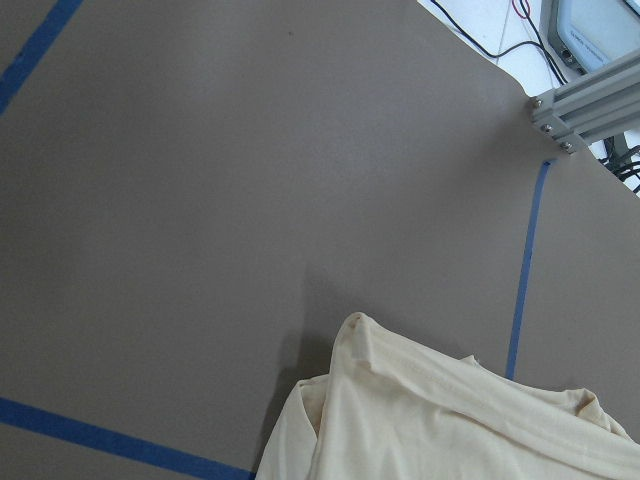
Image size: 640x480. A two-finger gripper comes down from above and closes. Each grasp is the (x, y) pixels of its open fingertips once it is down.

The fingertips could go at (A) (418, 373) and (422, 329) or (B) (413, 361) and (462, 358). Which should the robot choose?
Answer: A

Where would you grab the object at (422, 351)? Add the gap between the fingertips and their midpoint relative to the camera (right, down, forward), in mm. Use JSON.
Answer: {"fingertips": [[416, 371], [425, 331]], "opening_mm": 30, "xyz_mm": [73, 79, 338]}

